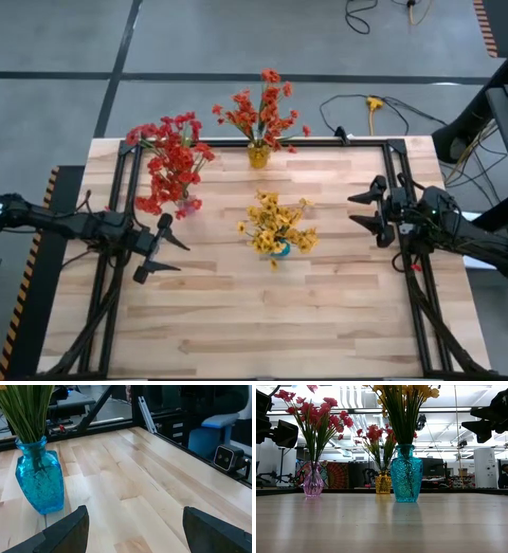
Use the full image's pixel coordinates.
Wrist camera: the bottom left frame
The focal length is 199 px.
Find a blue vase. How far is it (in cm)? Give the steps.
Position in the image: (39, 479)
Opposite edges: (17, 480), (61, 471)
Size in the image = √((61 − 17)² + (480 − 471)²) = 45 px
Physical size ≈ 6.9 cm
Distance = focal length × physical size / size in the image = 199 × 6.9 / 45 = 30.5 cm
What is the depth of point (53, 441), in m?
0.699
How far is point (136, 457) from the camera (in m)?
0.528
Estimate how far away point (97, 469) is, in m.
0.489
